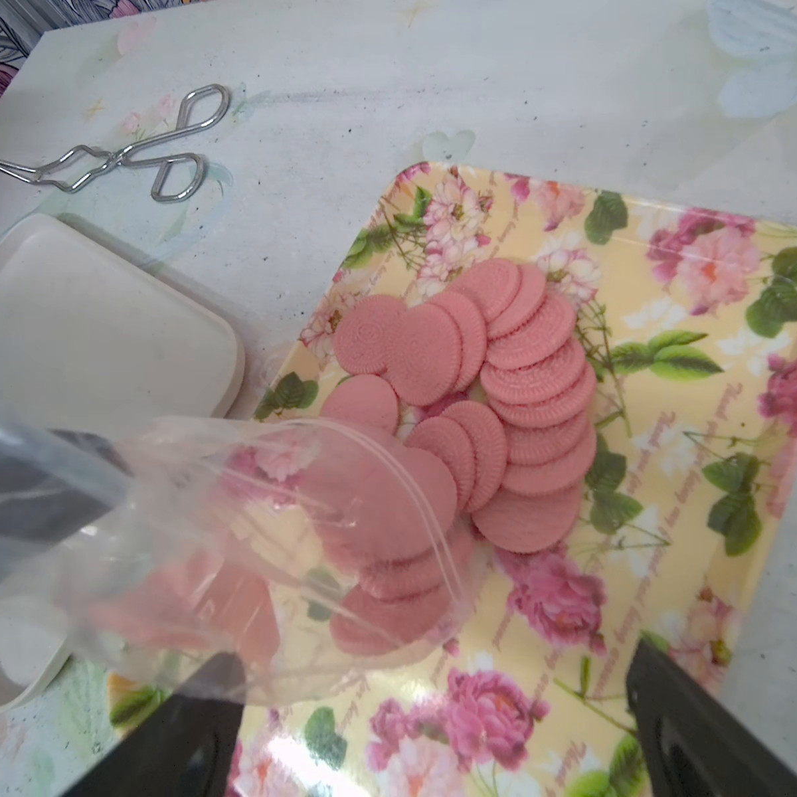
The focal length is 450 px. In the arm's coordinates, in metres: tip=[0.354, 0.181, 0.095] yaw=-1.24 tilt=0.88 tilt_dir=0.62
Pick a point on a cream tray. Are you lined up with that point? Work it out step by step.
Cream tray: at (88, 331)
Going straight down, the gripper lands at: (510, 641)
Offset right in the picture ≈ -0.288 m
Offset up in the picture ≈ 0.174 m
Picture right, in the arm's axes = (cos(yaw), sin(yaw)) = (cos(-1.24), sin(-1.24)) = (0.325, -0.946)
Picture up, in the arm's axes = (-sin(yaw), cos(yaw)) = (0.946, 0.325)
Move = offset right * picture right + offset up * picture up = -0.288 * (0.325, -0.946) + 0.174 * (0.946, 0.325) = (0.071, 0.329) m
New position = tip + move = (0.354, 0.181) + (0.071, 0.329) = (0.425, 0.510) m
Distance to move = sqrt(0.071^2 + 0.329^2) = 0.337 m
Lined up (within 0.02 m)? 0.337 >= 0.02, so no
